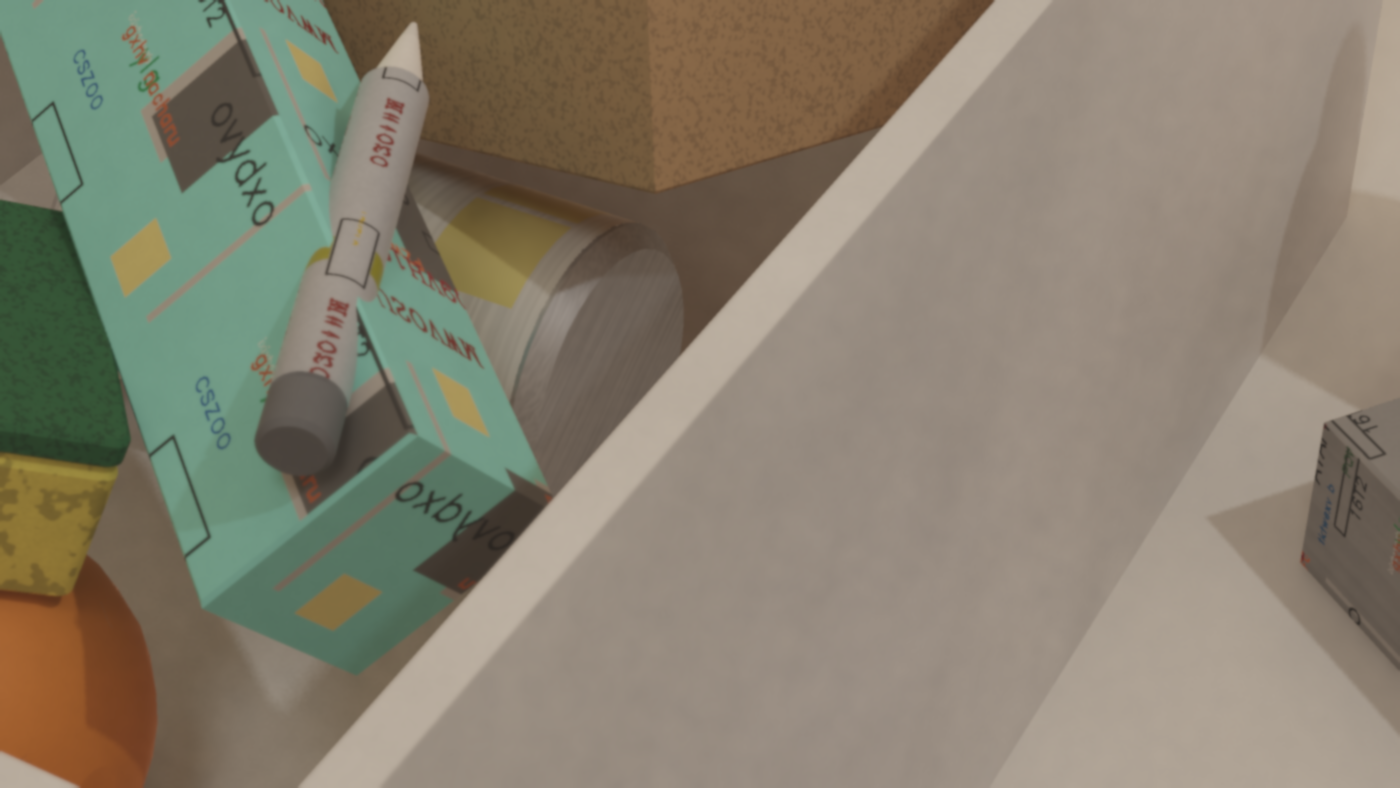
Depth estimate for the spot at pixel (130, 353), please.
around 43.6 centimeters
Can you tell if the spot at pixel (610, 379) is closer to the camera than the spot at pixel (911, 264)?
no
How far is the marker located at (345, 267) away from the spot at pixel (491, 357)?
around 9.5 centimeters
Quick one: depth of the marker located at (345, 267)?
around 41.7 centimeters
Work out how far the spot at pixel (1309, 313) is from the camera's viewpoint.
around 60.8 centimeters
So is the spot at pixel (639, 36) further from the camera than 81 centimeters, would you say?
no
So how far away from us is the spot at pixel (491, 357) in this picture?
around 51.0 centimeters
